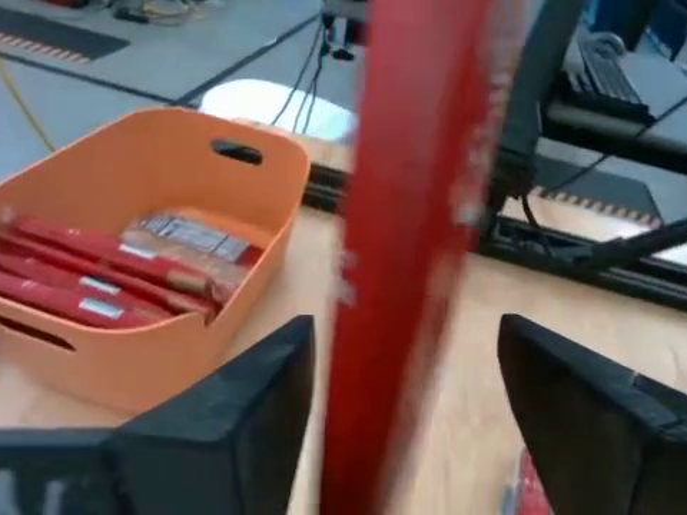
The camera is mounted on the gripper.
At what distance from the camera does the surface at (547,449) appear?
8.2 centimetres

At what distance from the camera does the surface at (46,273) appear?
31.8 centimetres

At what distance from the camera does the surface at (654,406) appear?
6.1 centimetres

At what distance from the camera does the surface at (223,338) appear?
37.6 centimetres

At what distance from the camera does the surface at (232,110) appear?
109.1 centimetres

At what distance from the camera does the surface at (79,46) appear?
299.5 centimetres

